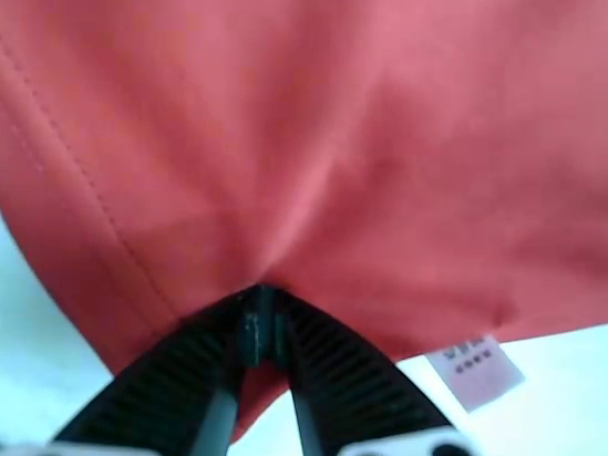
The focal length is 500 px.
Q1. Tell me if the spot at pixel (478, 247) is farther away than the spot at pixel (275, 153). Return a boolean.
A1. True

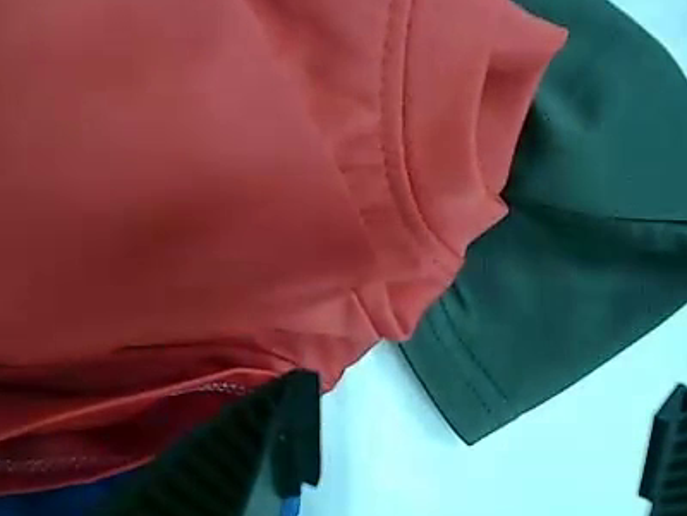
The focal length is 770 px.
Q2. Tell me if the spot at pixel (241, 190) is farther away than the spot at pixel (560, 465). Return a boolean.
A2. False

